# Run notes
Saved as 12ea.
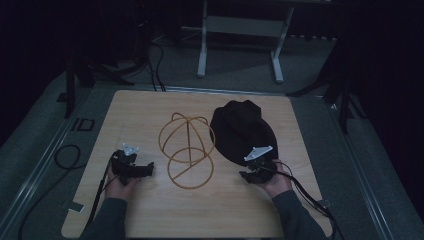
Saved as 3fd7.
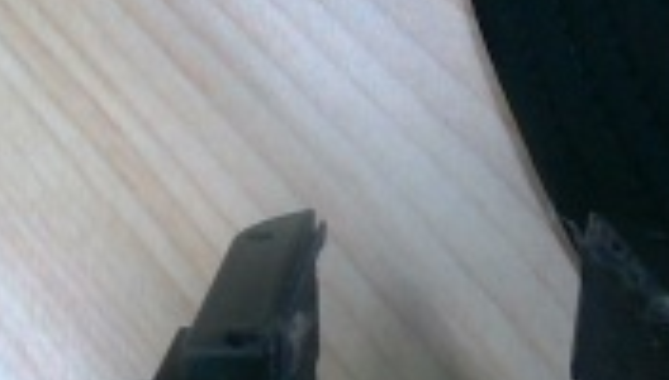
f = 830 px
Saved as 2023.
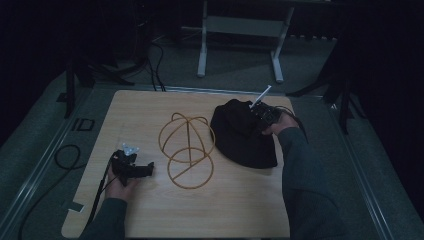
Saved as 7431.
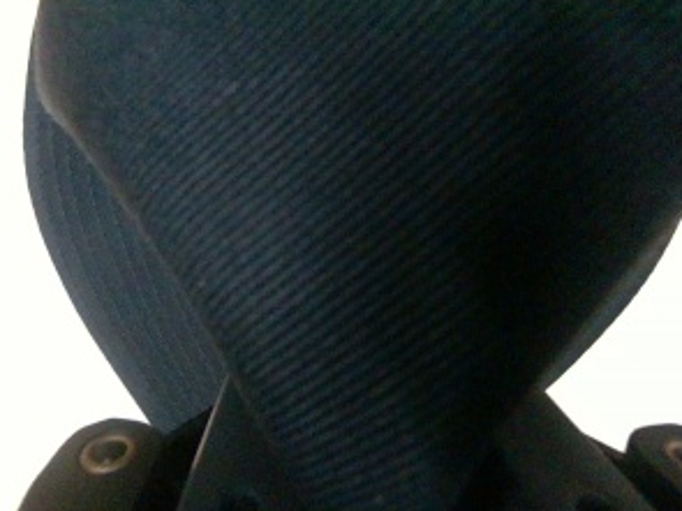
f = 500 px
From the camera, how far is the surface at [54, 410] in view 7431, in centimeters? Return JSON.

{"answer_cm": 20.9}

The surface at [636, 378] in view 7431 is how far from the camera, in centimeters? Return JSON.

{"answer_cm": 21.6}

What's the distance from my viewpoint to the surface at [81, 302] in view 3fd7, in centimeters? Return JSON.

{"answer_cm": 13.9}

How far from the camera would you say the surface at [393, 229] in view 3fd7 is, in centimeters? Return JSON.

{"answer_cm": 14.4}

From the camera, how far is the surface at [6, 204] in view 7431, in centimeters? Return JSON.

{"answer_cm": 19.8}

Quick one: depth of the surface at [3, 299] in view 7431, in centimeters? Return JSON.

{"answer_cm": 20.3}

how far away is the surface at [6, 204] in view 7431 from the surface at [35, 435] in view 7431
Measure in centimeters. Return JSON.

{"answer_cm": 10.2}

